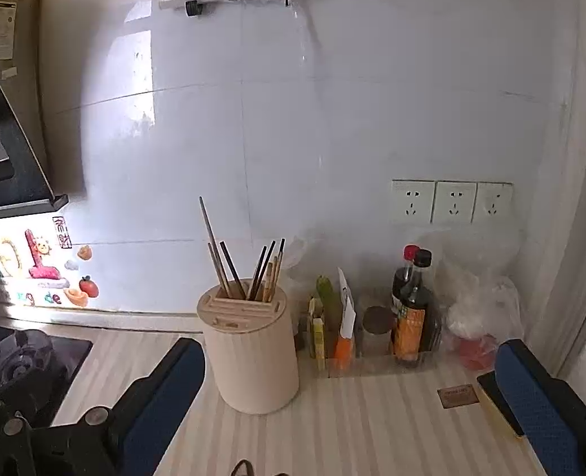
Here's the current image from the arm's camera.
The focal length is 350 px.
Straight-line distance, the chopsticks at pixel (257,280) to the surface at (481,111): 54.9cm.
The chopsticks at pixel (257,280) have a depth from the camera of 61.0cm.
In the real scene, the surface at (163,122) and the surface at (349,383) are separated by 63.9cm, point to point.
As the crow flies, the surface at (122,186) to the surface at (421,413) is 76.7cm.
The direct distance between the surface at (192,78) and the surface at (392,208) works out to 48.1cm.
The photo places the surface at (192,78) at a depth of 59.7cm.
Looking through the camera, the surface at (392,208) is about 69.7cm away.
